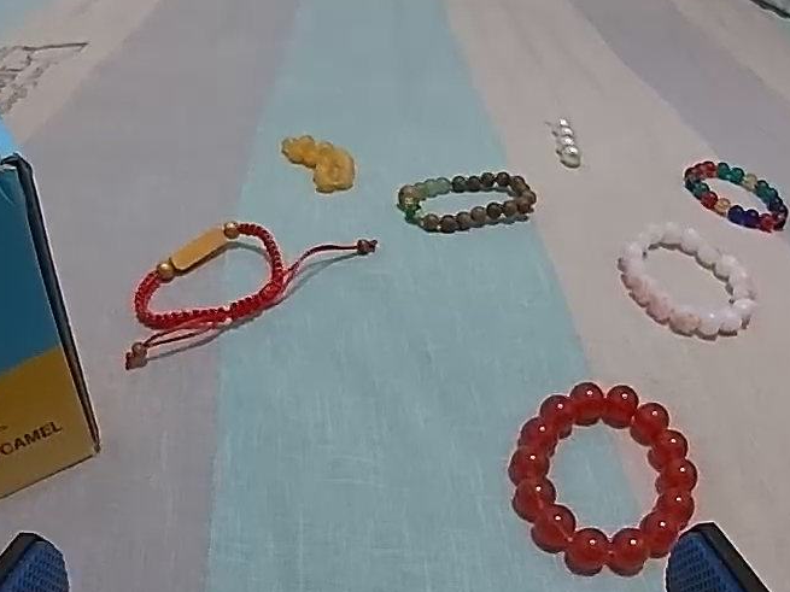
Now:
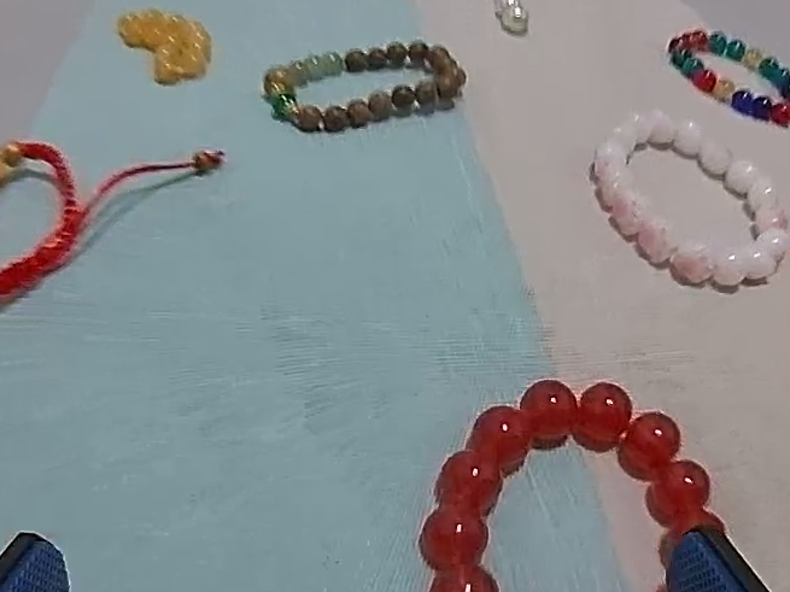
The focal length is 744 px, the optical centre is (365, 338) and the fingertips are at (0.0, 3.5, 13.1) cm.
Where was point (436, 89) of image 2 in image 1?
[516, 206]
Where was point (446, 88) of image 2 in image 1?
[523, 205]
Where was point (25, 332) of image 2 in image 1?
[253, 342]
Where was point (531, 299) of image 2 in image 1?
[579, 341]
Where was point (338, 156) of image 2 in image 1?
[451, 248]
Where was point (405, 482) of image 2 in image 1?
[499, 442]
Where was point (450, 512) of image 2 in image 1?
[526, 450]
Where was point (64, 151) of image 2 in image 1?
[270, 230]
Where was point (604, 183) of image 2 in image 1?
[627, 270]
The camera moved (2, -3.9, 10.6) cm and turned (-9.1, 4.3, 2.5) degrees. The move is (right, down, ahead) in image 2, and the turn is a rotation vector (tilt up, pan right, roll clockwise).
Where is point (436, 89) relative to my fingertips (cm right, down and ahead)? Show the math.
In image 1: (516, 206)
Lens distortion: too large to triangulate
Depth by eye ≈ 24.1 cm
Right of the camera ≈ 2.4 cm
Down from the camera ≈ -8.4 cm
From the fingertips = (right, down, depth) − fingertips = (2.4, -8.4, 24.1) − (0.0, 3.5, 13.1) = (2.4, -11.9, 11.0) cm
Would the fingertips close on that exact spot? no
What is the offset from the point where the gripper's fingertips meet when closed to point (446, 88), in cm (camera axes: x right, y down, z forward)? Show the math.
In image 1: (523, 205)
Lens distortion: too large to triangulate
Depth by eye ≈ 24.1 cm
Right of the camera ≈ 2.8 cm
Down from the camera ≈ -8.5 cm
From the fingertips = (right, down, depth) − fingertips = (2.8, -8.5, 24.1) − (0.0, 3.5, 13.1) = (2.8, -12.0, 11.0) cm
Would the fingertips close on that exact spot? no
